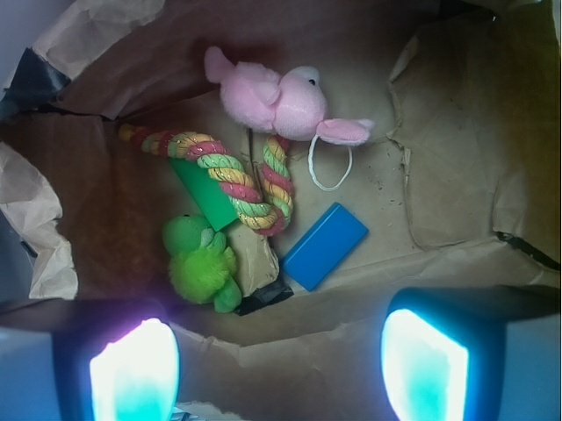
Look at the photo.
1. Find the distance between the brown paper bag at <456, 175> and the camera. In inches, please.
Approximately 7.9 inches.
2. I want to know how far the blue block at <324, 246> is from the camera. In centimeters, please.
Approximately 21.0 centimeters.
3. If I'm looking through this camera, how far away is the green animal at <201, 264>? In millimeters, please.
Approximately 192 millimeters.
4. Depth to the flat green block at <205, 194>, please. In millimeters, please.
Approximately 206 millimeters.
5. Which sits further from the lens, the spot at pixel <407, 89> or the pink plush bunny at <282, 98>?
The spot at pixel <407, 89>.
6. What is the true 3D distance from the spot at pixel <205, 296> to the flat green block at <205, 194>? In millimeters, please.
Approximately 71 millimeters.
